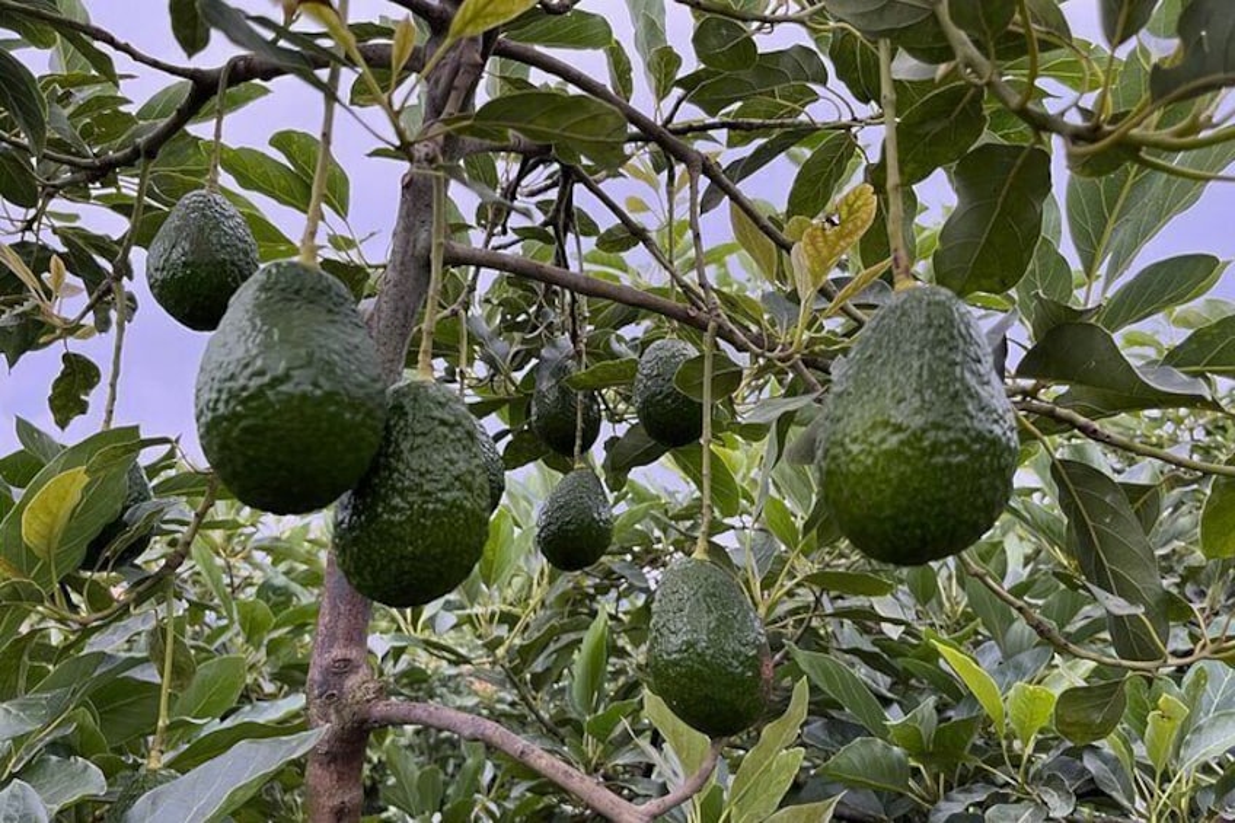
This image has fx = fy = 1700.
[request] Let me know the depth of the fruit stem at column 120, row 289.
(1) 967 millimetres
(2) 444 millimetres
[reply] 1
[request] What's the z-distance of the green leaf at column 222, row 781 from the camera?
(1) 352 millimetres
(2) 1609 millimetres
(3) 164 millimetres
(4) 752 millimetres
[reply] 4
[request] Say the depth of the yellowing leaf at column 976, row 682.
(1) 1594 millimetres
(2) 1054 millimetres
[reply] 2
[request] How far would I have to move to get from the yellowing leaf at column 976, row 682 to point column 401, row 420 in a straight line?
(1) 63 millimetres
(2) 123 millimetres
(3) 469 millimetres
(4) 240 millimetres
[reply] 3
